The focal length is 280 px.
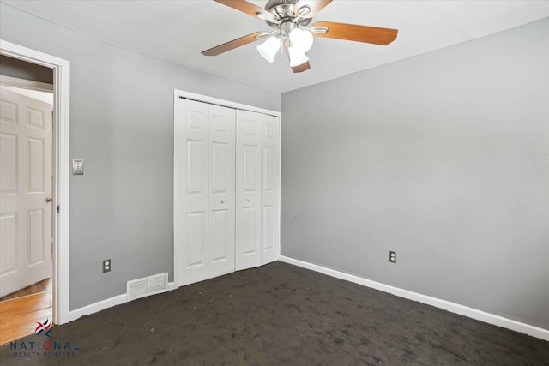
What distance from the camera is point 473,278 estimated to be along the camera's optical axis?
247cm

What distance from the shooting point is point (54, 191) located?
2.29 m

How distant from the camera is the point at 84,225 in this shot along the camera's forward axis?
2424 mm

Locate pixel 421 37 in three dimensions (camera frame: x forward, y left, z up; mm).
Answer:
(2389, -1250, 1239)

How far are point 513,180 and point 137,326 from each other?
3265 mm

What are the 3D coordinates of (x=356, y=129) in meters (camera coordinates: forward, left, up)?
(3.25, -0.95, 0.62)

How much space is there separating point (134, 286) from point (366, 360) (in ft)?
7.10

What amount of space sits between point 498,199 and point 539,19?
1.41 metres

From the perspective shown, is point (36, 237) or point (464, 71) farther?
point (36, 237)

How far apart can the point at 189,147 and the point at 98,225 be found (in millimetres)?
1165

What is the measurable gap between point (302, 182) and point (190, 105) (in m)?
1.72

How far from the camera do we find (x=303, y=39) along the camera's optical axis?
1.56m

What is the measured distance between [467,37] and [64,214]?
3.68 meters

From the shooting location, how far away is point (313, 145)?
368cm

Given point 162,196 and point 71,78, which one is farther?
point 162,196

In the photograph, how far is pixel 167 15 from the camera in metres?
2.10

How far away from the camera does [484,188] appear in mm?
2414

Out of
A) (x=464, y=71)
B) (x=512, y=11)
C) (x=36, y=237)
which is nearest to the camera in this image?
(x=512, y=11)

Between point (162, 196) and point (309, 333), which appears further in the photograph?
point (162, 196)

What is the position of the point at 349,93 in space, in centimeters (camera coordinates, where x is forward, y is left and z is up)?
(329, -88, 105)

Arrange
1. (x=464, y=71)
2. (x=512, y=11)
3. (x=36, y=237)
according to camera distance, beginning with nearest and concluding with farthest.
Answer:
(x=512, y=11) → (x=464, y=71) → (x=36, y=237)

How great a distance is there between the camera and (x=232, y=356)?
76.1 inches

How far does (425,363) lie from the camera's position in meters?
1.88
